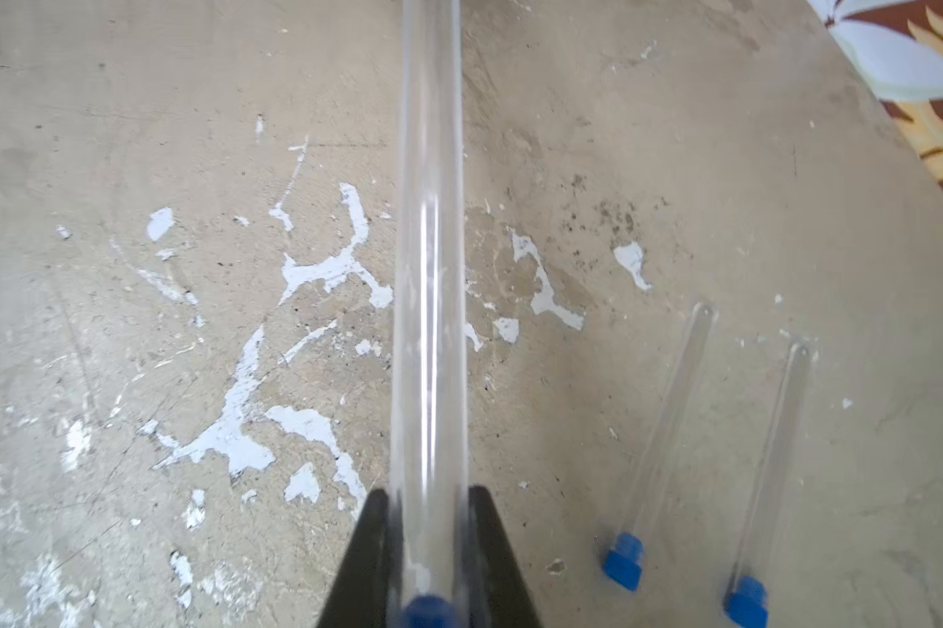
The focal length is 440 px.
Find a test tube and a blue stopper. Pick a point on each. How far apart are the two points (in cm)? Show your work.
Test tube: at (622, 566), depth ~ 21.2 cm
Blue stopper: at (745, 602), depth ~ 22.1 cm
Gap in the image plane ~ 6.9 cm
Depth gap = 22.1 - 21.2 = 0.9 cm
Distance = sqrt(gap in the image plane**2 + depth gap**2) = sqrt(6.9**2 + 0.9**2) = 7.0 cm
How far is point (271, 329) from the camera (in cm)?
22.2
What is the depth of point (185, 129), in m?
0.24
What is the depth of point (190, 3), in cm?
27.0
